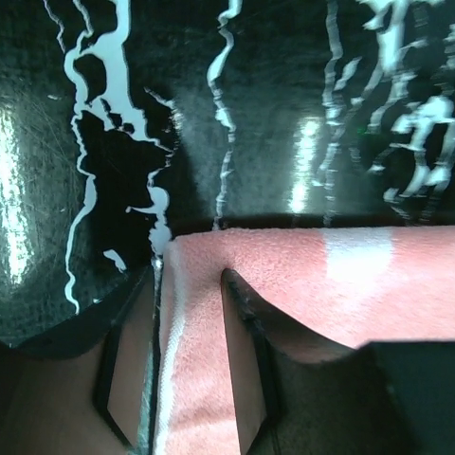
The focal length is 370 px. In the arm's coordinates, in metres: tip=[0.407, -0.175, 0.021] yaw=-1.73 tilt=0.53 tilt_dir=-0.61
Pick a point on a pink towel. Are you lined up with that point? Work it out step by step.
Pink towel: at (381, 283)
Spot straight below the gripper: (184, 272)
Gap right in the picture ≈ 0.096 m
Gap up in the picture ≈ -0.015 m
Picture right, in the arm's axes = (cos(yaw), sin(yaw)) = (cos(-1.73), sin(-1.73)) = (-0.159, -0.987)
Picture up, in the arm's axes = (-sin(yaw), cos(yaw)) = (0.987, -0.159)
Move = gap right × picture right + gap up × picture up = 0.096 × (-0.159, -0.987) + (-0.015) × (0.987, -0.159) = (-0.030, -0.092) m
Target = tip + move = (0.407, -0.175) + (-0.030, -0.092) = (0.377, -0.267) m
Distance to move = √((-0.030)² + (-0.092)²) = 0.097 m
Lined up (within 0.02 m)? 0.097 ≥ 0.02, so no
